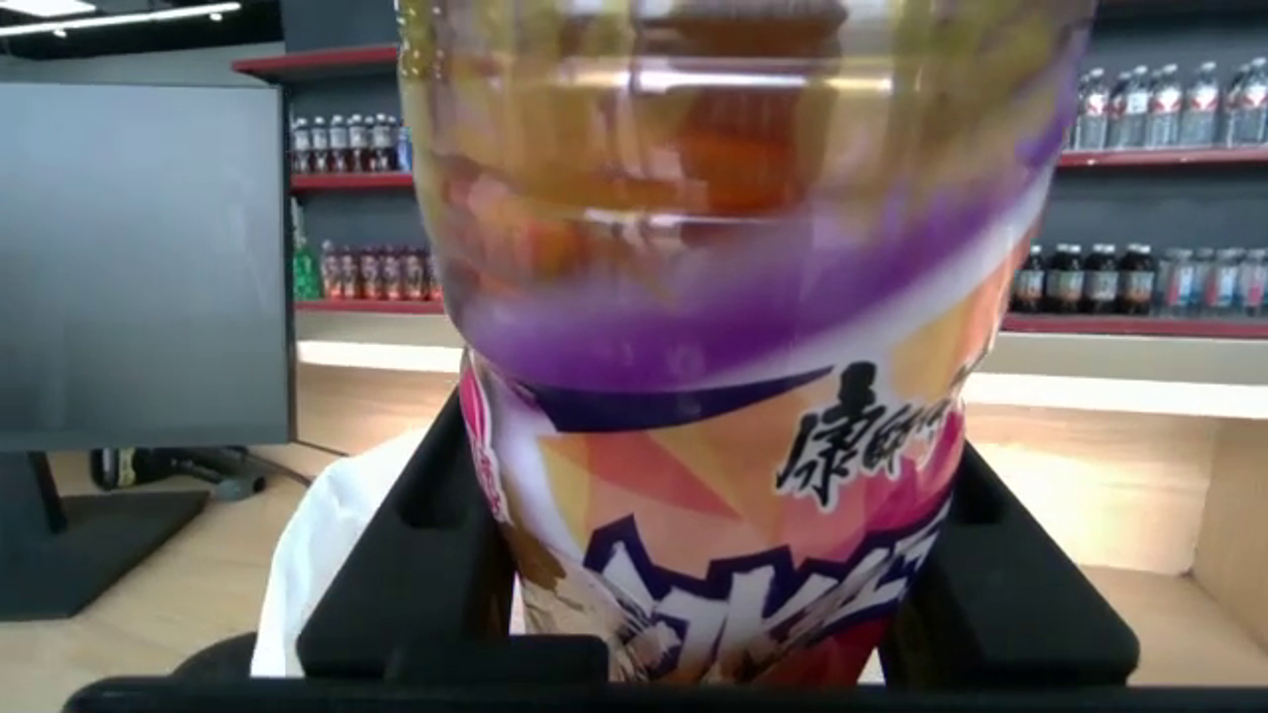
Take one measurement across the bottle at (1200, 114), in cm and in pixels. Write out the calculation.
Actual size: about 17.2 cm
Edge pixels: (1197, 145), (1206, 62)
Apparent size = sqrt((1206 - 1197)^2 + (145 - 62)^2) = 83 px
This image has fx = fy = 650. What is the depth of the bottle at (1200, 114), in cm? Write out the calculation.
Depth = focal length * actual size / apparent size = 650 * 17.2 / 83 = 134.7 cm
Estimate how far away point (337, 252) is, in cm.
182.2
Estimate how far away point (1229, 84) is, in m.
1.411
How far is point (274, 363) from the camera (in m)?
0.502
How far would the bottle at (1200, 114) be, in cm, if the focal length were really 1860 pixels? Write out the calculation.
Depth = focal length * actual size / apparent size = 1860 * 17.2 / 83 = 385.4 cm
